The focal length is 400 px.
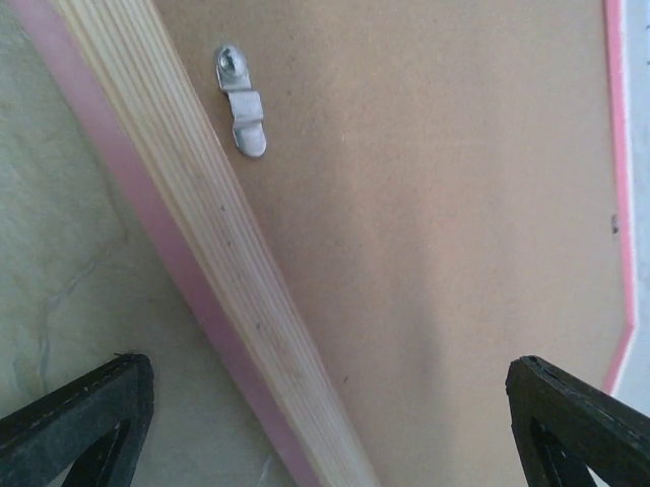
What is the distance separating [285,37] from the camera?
119 mm

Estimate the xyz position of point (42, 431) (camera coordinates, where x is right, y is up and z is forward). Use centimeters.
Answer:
(-4.4, -3.0, 6.2)

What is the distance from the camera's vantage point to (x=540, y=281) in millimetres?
255

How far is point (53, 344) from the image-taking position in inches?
3.39

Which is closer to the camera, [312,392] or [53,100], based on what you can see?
[53,100]

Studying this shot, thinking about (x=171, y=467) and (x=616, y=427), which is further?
(x=171, y=467)

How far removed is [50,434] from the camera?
2.49 inches

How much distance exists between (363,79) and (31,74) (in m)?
0.098

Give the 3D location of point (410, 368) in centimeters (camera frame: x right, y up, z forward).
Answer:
(3.6, -5.4, 16.8)

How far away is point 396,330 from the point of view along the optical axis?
16.0cm

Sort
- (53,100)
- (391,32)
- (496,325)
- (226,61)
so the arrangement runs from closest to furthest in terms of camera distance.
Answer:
(53,100), (226,61), (391,32), (496,325)

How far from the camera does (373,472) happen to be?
0.155 m

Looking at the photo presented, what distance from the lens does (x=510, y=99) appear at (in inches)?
8.44

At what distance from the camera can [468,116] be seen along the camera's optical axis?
18.8 cm

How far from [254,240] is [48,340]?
0.053 metres

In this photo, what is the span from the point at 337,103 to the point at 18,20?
0.085 metres

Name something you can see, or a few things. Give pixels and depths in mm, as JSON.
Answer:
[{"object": "small metal turn clip", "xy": [241, 101], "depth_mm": 110}]

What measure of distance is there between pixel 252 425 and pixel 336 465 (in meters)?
0.039
